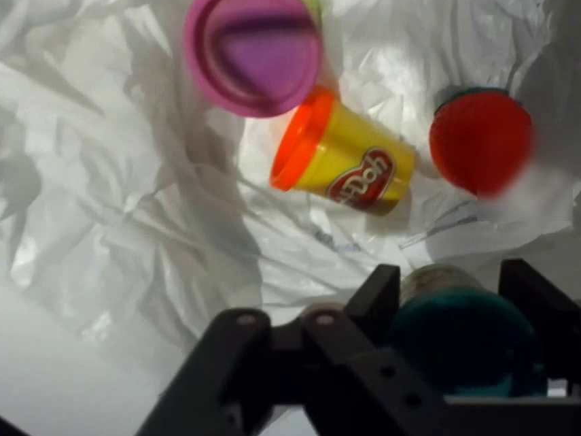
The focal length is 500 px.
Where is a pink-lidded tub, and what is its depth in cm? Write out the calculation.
Location: (253, 46)
Endpoints: (194, 79), (311, 12)
Span in pixels = √((311 - 194)² + (79 - 12)²) = 135 px
Actual span ≈ 5.0 cm
Distance from the camera = focal length × actual span / span in pixels = 500 × 5.0 / 135 = 18.5 cm
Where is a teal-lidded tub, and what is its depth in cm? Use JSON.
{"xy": [464, 339], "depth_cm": 13.6}
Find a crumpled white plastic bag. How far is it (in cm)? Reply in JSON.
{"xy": [138, 257], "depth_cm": 19.7}
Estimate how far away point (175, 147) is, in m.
0.218
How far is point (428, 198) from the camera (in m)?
0.255
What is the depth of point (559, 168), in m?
0.246
